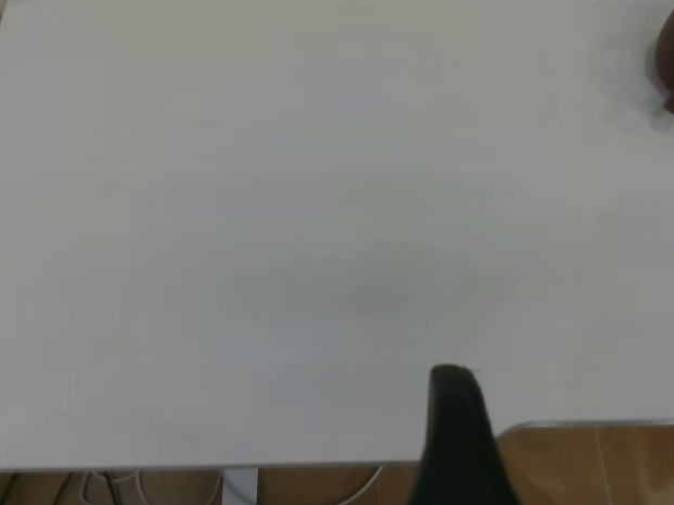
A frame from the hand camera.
How much distance separates the camera from the spot at (310,404) (cm)? Number only.
Answer: 46.3
How far is the wooden floor @ (611,469) from me, looking through this camera (cm)? Number only.
Answer: 114.2
Guess how far the spot at (126,407) is from the lens. Give it in cm. Number only.
Answer: 46.5
How far away from the viewer does the spot at (35,402) sit (cm)? Number only.
Answer: 46.8
how far away is the spot at (605,496) from the camera in this shot
Give it in cm. Number only.
Answer: 112.4
How far is the spot at (535,243) from where the picture was taken (cm)? Number only.
Answer: 51.1
